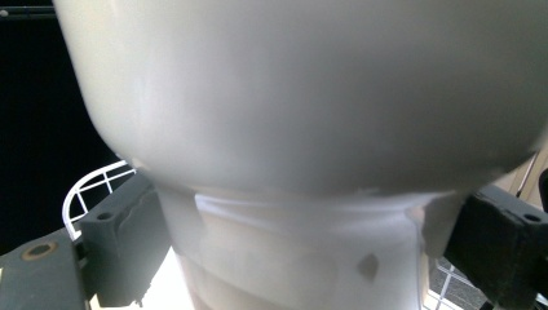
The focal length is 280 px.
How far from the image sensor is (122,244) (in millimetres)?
65

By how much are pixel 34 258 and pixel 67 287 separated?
0.013 metres

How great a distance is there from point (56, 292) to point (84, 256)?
0.015m

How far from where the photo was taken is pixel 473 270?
7.3cm

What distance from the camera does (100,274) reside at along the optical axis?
0.067 m

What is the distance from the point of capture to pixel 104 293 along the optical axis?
0.070 meters

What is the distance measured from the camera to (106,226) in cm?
6.2

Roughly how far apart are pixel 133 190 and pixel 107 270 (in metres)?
0.020

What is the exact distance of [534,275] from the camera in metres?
0.065

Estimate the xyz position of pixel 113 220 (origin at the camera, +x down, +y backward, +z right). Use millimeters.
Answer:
(15, -63, -36)

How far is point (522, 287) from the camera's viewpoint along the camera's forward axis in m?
0.066

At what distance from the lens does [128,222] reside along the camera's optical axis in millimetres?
67

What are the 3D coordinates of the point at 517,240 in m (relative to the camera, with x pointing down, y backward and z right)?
(0.019, -0.063, 0.055)

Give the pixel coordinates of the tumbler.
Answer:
[304, 97]
